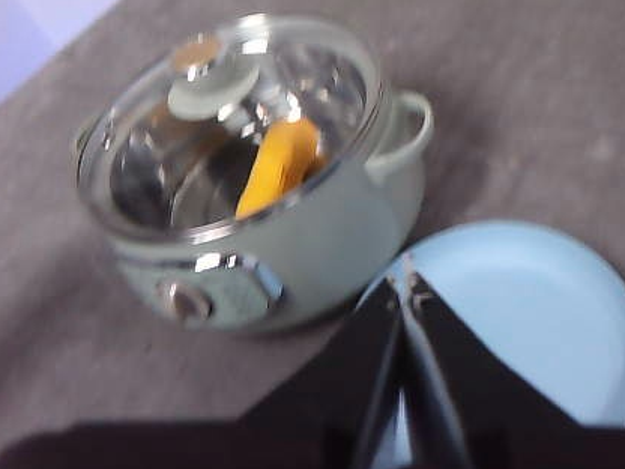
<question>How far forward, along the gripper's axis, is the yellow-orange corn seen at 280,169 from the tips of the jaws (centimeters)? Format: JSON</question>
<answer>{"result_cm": 37.6}</answer>
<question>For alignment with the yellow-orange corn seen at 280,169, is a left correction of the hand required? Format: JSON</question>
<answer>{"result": true}</answer>
